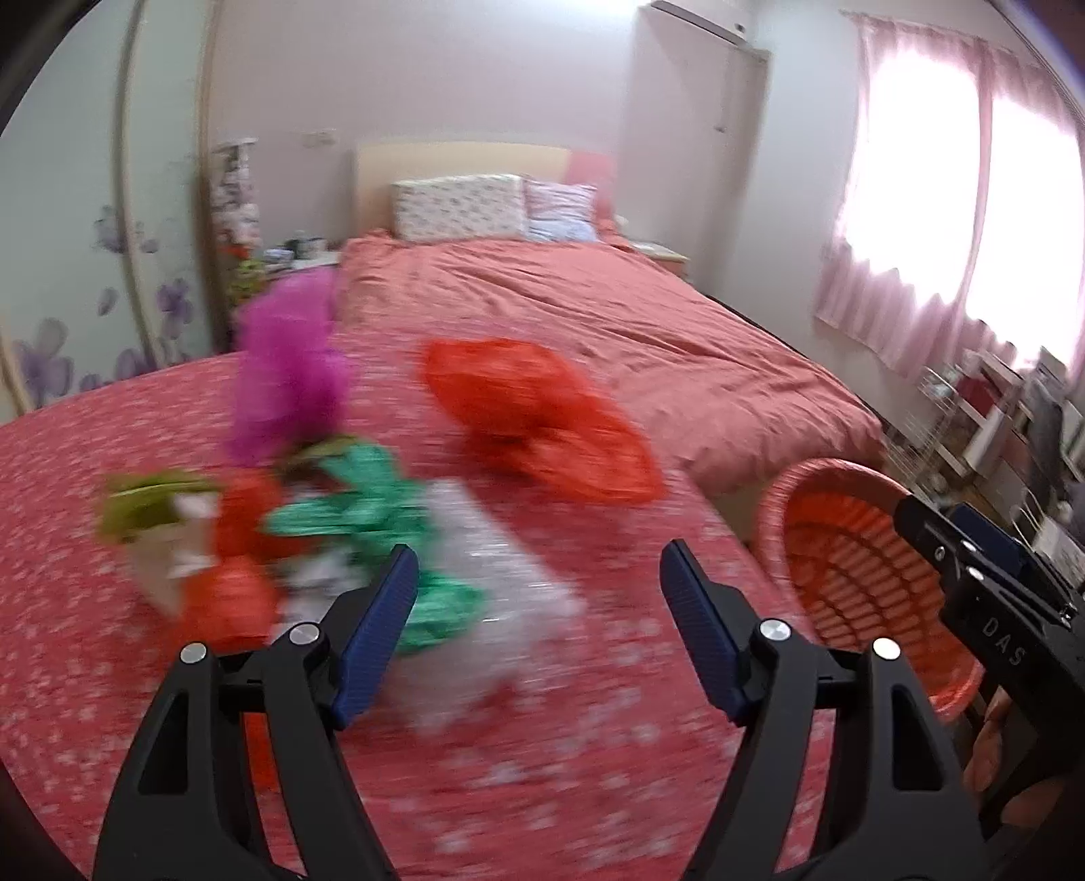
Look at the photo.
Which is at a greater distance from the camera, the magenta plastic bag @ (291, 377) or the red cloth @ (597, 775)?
The magenta plastic bag.

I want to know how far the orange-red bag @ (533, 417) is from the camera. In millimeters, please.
268 mm.

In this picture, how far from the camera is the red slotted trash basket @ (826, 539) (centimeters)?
38 cm.

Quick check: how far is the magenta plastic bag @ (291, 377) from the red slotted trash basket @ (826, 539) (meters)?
0.52 m.

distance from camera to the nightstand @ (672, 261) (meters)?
2.35 m.

